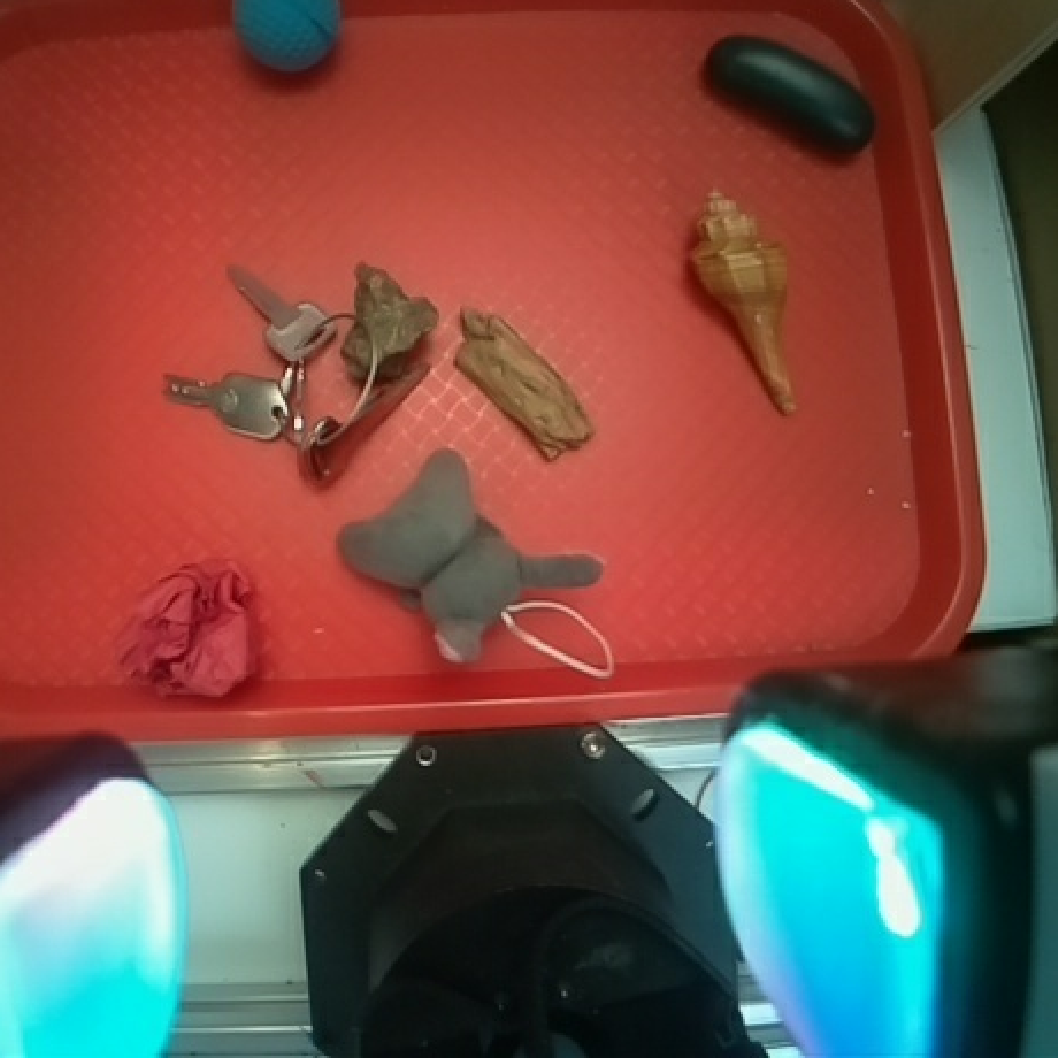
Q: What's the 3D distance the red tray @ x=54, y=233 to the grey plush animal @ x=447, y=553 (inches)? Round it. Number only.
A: 8
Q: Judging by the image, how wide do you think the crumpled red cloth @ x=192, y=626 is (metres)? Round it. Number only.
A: 0.04
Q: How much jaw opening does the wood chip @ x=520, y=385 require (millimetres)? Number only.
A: 25
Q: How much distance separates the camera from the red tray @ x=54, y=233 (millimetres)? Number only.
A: 287
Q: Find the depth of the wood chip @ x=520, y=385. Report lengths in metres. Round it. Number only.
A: 0.28
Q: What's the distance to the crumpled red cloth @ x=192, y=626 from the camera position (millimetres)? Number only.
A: 258
